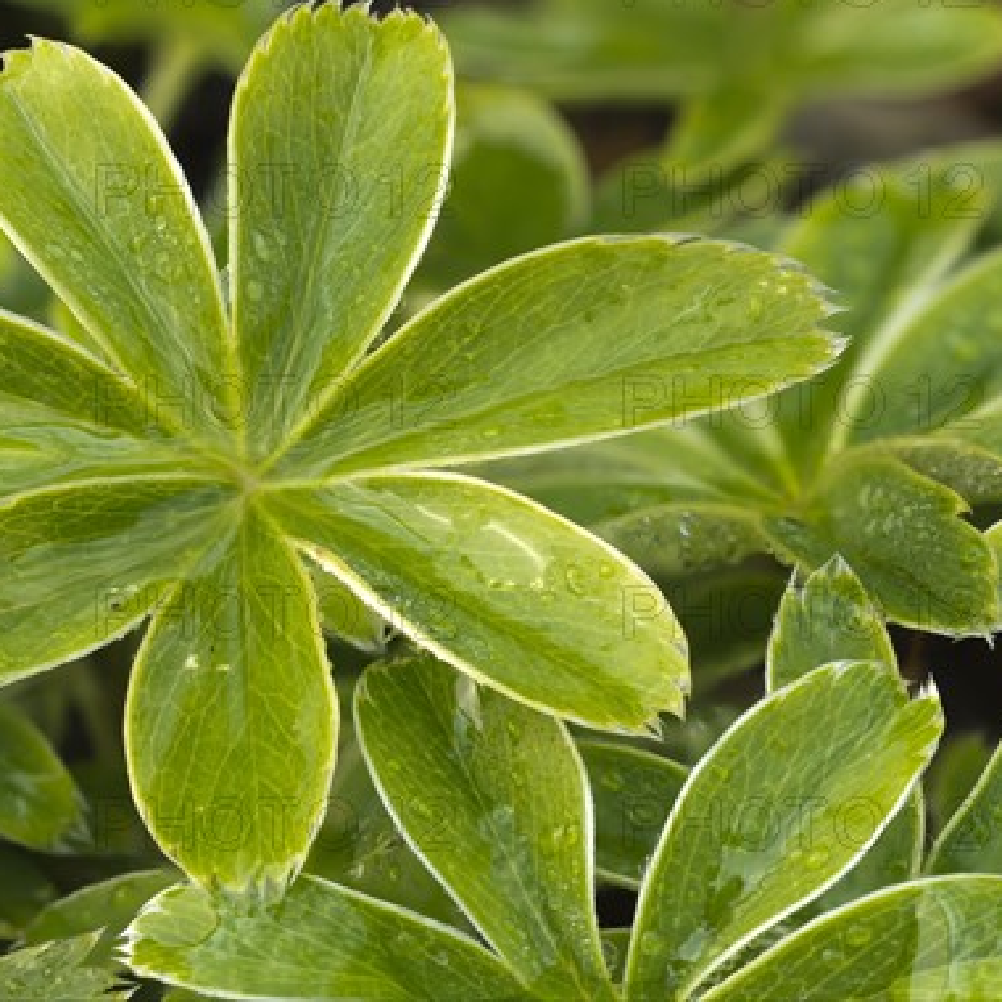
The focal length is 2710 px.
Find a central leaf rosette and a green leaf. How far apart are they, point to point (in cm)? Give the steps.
Central leaf rosette: pixel (262, 431), depth ≈ 12.3 cm
Green leaf: pixel (557, 365), depth ≈ 12.1 cm
Offset across the image ≈ 1.4 cm
Depth offset = 12.3 - 12.1 = 0.2 cm
Straight-line distance = √(offset across the image² + depth offset²) = √(1.4² + 0.2²) = 1.4 cm
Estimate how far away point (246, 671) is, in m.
0.118
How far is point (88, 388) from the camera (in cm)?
12.2
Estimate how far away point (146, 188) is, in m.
0.123
